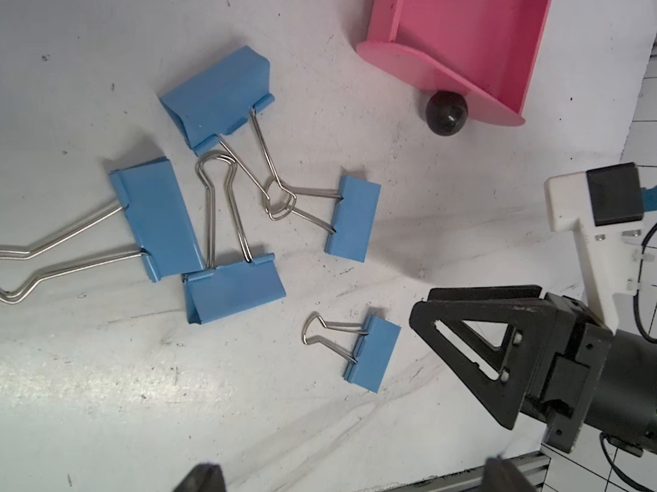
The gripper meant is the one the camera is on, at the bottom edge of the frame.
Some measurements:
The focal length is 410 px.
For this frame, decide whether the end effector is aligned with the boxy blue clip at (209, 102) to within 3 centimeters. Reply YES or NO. NO
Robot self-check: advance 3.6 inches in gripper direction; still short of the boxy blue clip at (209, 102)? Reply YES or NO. YES
